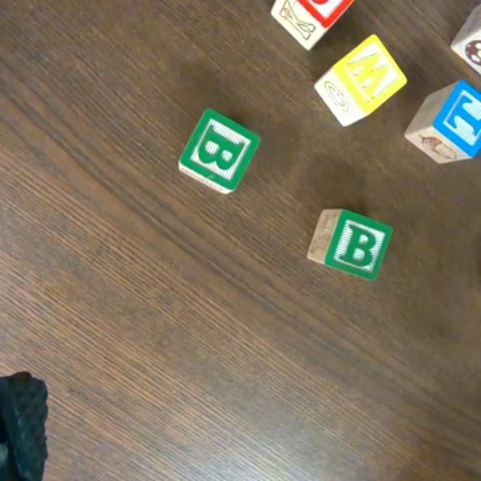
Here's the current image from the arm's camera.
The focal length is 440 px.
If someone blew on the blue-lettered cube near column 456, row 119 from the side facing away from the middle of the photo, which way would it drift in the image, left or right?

left

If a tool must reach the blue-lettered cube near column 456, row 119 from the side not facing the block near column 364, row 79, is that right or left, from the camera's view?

right

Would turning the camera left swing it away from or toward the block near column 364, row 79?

away from

